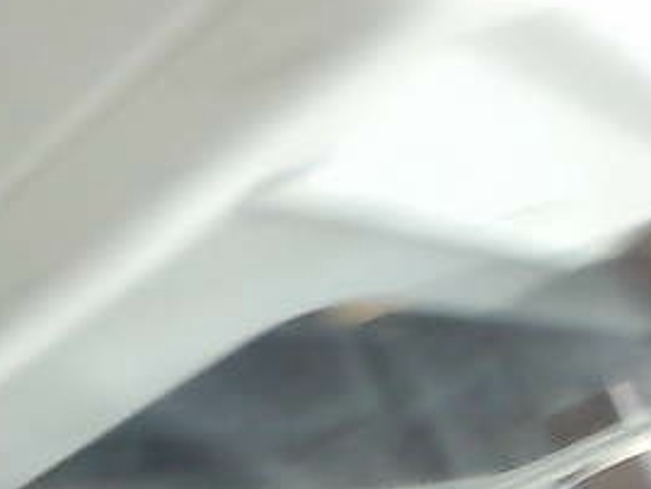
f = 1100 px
- Please report the distance between the lens and the spot at pixel (105,39). Report lengths in cm. Tell me briefly.
- The spot at pixel (105,39) sits about 10 centimetres away.
- Give me the direct distance from the spot at pixel (98,313) to the spot at pixel (105,39). Report lengths in cm. Tell me briefly.
- 3 centimetres or so.
- Along the viewing direction, how far away is the spot at pixel (73,39), in cm? Tell me briefly.
- Somewhere near 10 centimetres.
- 4.3 centimetres — is the spot at pixel (453,124) closer than that to the camera?
- No.
- Quick check: how far is the spot at pixel (22,332) from the spot at pixel (453,124), in cm? Tell me briefly.
- 5 centimetres or so.
- How far is the spot at pixel (22,332) from where the picture was taken, in cm? Tell me briefly.
- Roughly 11 centimetres from the viewpoint.
